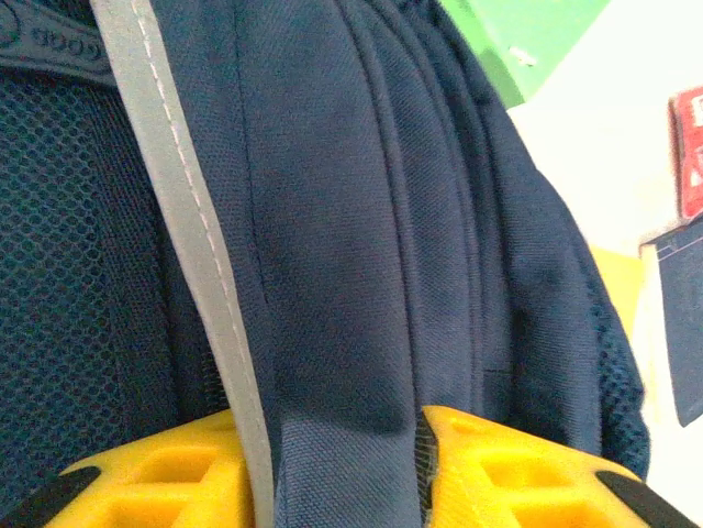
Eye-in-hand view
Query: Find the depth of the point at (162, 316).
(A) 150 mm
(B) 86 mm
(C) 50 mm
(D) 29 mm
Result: B
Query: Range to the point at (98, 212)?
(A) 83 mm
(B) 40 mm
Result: A
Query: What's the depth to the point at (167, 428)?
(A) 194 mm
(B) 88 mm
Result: B
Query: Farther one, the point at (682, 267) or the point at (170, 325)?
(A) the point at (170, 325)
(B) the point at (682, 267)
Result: B
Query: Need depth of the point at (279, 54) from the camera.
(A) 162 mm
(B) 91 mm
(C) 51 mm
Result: B
